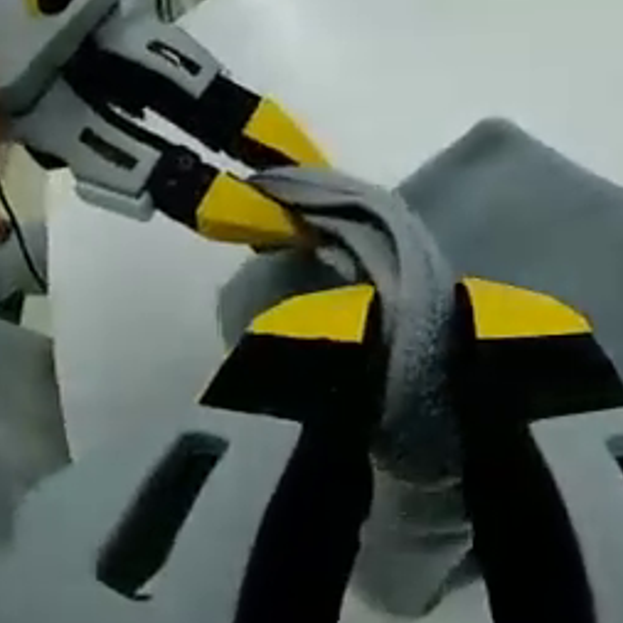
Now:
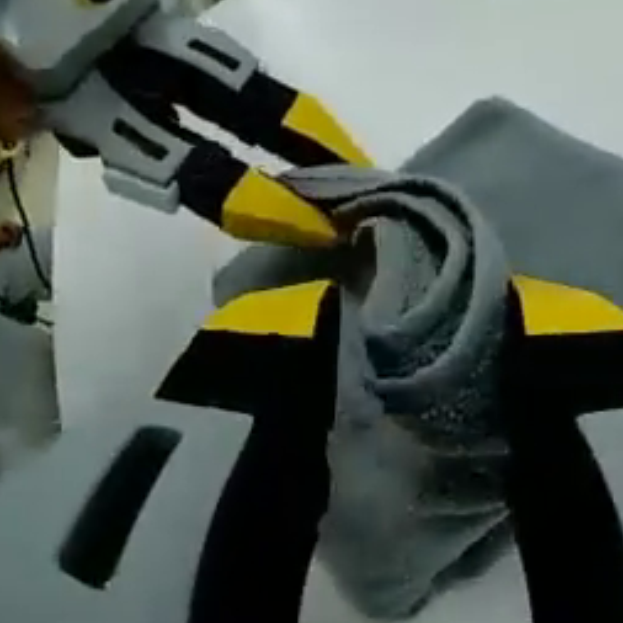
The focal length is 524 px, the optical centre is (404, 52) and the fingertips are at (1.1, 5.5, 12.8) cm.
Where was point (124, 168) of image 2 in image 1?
[93, 180]
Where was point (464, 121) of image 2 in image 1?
[468, 141]
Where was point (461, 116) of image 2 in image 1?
[465, 135]
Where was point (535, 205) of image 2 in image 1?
[535, 228]
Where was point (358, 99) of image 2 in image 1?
[351, 101]
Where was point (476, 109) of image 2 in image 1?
[480, 129]
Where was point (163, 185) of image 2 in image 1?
[135, 196]
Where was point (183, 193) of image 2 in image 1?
[157, 200]
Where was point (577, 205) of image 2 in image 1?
[577, 231]
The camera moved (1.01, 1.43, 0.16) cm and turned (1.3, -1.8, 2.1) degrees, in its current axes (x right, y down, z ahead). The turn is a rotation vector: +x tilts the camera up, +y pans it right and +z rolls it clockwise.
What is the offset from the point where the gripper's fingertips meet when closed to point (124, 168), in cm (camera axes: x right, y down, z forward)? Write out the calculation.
Match in image 1: (93, 180)
Lens distortion: too large to triangulate
Estimated depth ~ 17.7 cm
Right of the camera ~ -10.8 cm
Down from the camera ~ 4.5 cm
From the fingertips = (right, down, depth) - fingertips = (-10.8, 4.5, 17.7) - (1.1, 5.5, 12.8) = (-11.9, -1.0, 4.9) cm
Is that point where the fingertips would close? no
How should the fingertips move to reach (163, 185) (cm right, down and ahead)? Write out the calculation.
Match in image 1: (135, 196)
Lens distortion: too large to triangulate
Estimated depth ~ 17.8 cm
Right of the camera ~ -9.1 cm
Down from the camera ~ 5.0 cm
From the fingertips = (right, down, depth) - fingertips = (-9.1, 5.0, 17.8) - (1.1, 5.5, 12.8) = (-10.2, -0.5, 5.0) cm
Is that point where the fingertips would close? no
